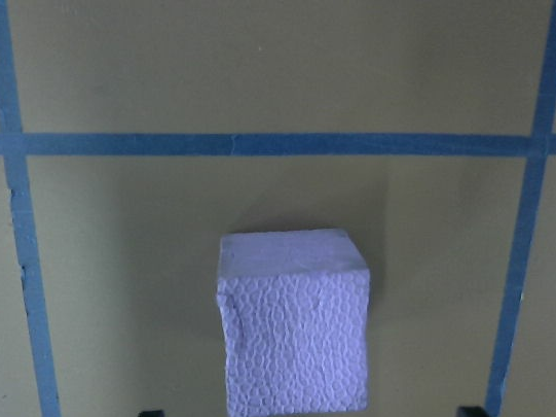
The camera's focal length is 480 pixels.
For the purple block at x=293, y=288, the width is 5 centimetres.
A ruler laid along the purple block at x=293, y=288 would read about 8 centimetres.
